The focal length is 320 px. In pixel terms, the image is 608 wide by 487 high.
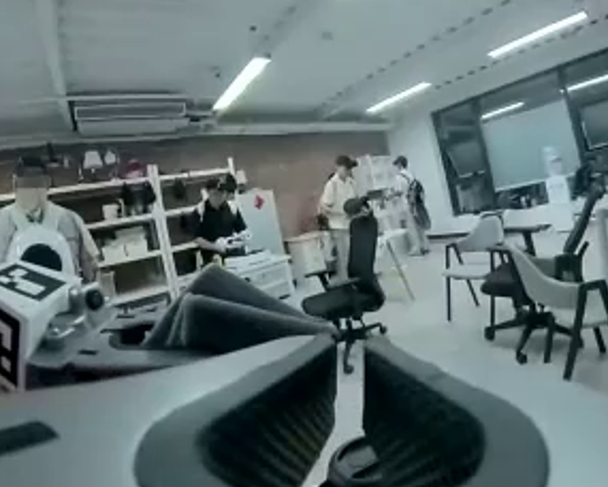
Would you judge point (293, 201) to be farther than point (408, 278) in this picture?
Yes

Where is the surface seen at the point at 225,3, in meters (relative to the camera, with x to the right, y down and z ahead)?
(-0.707, -1.881, 2.142)

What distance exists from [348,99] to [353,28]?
1.80 meters

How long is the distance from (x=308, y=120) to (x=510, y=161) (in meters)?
3.31

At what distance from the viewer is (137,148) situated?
4028mm

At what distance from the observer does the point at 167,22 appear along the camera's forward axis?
2.26 m

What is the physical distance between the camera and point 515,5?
232.5 centimetres

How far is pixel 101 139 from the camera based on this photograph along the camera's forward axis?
377.2 cm

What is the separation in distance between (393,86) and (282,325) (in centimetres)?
470.1

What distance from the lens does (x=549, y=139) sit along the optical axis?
11.942 feet

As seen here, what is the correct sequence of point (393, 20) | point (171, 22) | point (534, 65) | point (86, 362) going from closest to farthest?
point (86, 362) < point (171, 22) < point (393, 20) < point (534, 65)

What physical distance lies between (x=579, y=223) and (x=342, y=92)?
4174 millimetres

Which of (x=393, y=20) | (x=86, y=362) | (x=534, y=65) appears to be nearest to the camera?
(x=86, y=362)

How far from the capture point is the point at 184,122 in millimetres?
3999

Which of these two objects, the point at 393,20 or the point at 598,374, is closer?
the point at 598,374

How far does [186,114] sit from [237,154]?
3.349ft

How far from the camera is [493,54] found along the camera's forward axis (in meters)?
2.94

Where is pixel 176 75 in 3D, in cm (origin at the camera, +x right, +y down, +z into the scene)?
(-149.9, -181.1, 324.2)

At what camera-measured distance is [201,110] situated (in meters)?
4.09

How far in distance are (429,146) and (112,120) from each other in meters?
4.33

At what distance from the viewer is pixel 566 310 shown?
1181 mm

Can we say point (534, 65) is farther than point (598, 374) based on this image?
Yes

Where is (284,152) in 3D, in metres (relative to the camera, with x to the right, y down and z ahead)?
(-0.328, -1.429, 4.992)
